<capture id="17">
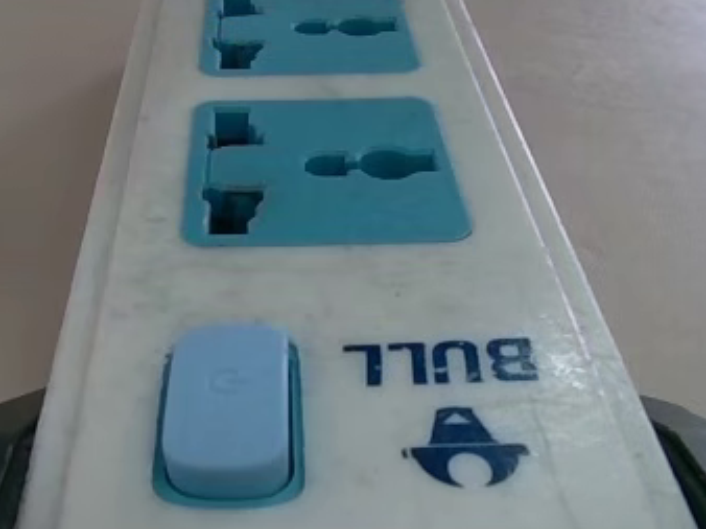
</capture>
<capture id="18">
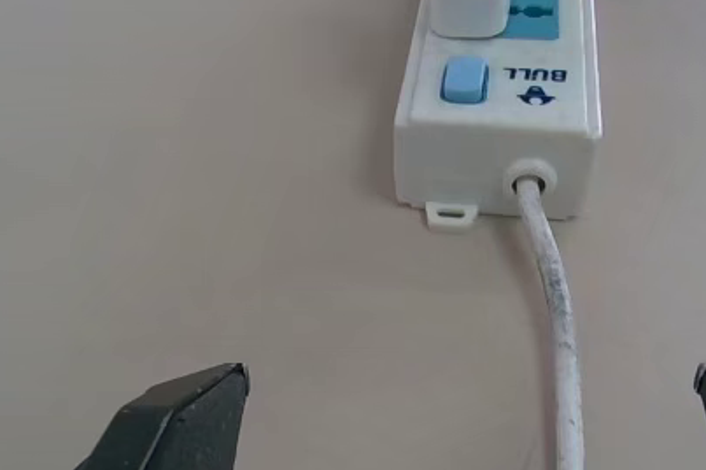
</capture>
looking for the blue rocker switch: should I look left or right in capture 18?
right
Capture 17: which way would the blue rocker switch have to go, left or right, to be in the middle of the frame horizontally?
right
